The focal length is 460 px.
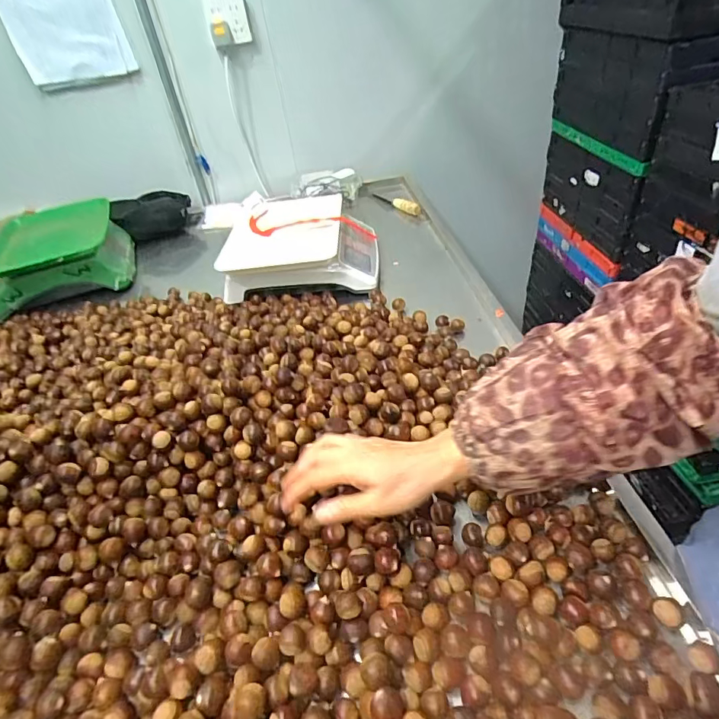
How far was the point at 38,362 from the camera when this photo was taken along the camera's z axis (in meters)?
0.69

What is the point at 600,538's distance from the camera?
16.67 inches

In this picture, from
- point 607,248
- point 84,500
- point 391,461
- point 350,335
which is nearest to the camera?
point 391,461

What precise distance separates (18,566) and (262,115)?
0.98 metres

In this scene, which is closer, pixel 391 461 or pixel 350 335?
pixel 391 461

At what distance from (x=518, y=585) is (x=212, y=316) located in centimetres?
60.0

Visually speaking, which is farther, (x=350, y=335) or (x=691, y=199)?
(x=691, y=199)

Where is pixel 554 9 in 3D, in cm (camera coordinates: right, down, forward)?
(47.0, -84.6, 111.3)

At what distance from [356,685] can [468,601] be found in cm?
11.3

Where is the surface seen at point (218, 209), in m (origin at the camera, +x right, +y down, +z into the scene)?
(-0.337, -0.359, 1.106)

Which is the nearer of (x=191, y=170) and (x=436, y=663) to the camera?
(x=436, y=663)

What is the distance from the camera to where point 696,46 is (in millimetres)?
786

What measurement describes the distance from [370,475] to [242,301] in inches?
20.69

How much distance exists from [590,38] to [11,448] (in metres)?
1.27

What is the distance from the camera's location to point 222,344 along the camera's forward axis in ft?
2.09

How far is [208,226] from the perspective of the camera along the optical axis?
3.699 feet

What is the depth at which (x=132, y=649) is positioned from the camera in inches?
15.88

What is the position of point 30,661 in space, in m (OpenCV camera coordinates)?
(-0.275, 0.252, 0.385)

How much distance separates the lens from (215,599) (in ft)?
1.38

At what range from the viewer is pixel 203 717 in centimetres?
34.0

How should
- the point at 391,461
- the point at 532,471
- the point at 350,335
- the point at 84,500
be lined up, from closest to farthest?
the point at 532,471, the point at 391,461, the point at 84,500, the point at 350,335

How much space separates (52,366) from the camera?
67.9 centimetres

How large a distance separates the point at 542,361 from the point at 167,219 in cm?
101.1
